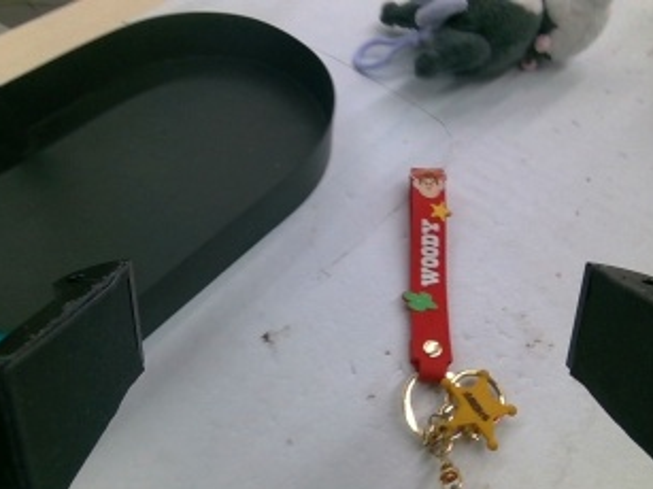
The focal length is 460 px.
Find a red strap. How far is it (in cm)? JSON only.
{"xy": [426, 296], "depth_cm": 20.4}
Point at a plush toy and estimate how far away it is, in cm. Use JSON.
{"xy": [475, 37], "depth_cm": 25.8}
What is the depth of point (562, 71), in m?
0.306
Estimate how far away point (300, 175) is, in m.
0.218
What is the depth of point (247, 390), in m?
0.187
